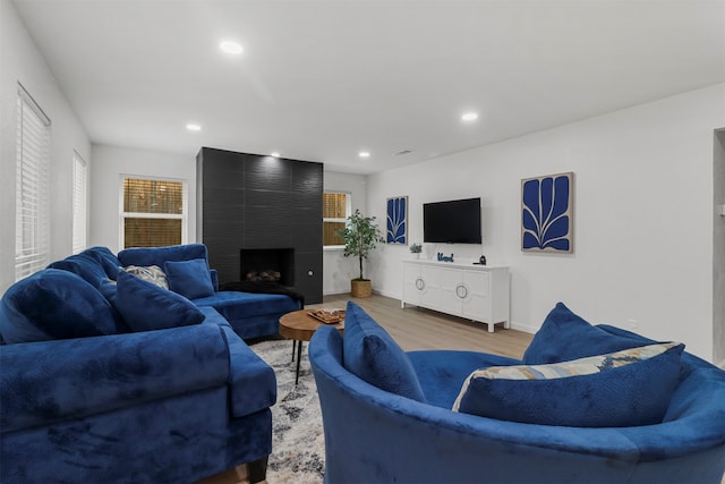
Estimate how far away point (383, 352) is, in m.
0.965
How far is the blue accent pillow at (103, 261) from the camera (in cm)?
287.4
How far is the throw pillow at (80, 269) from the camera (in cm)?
213.7
